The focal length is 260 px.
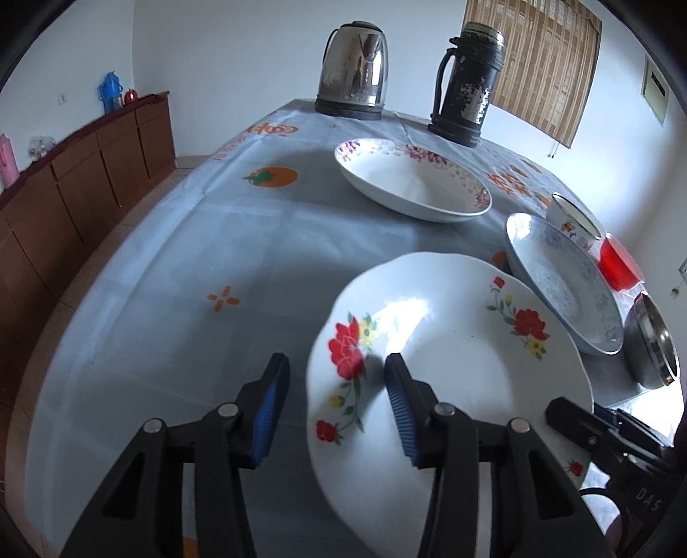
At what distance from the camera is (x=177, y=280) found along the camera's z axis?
15.4 centimetres

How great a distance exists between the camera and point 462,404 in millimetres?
121

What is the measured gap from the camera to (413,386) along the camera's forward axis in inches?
3.62

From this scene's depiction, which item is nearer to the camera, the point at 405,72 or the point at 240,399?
the point at 240,399

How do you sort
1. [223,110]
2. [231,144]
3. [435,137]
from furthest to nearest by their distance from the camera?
[223,110] > [435,137] > [231,144]

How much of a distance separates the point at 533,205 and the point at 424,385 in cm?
43.6

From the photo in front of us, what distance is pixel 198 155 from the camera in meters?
1.853

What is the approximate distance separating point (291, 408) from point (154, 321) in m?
0.098

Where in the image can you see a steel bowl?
(653, 344)

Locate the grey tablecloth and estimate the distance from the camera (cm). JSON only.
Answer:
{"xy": [193, 258], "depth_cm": 16.8}

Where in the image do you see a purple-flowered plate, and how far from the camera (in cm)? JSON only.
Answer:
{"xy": [412, 180], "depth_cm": 29.0}

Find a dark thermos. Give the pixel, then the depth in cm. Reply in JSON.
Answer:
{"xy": [468, 86], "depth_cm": 38.5}

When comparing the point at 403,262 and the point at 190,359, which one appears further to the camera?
the point at 403,262

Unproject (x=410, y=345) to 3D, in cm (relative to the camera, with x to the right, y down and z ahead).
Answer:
(4.1, 2.9, 13.9)

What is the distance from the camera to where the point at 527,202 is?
1.103ft

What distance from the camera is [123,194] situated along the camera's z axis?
1365 mm

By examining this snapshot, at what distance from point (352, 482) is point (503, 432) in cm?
5.7

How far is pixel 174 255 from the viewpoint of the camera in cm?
16.8

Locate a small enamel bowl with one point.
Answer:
(573, 219)

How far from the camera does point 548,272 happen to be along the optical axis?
0.209 m

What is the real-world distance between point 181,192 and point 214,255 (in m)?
0.118

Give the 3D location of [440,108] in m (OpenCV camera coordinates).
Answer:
(0.254, -0.447, 0.482)

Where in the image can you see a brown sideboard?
(65,180)
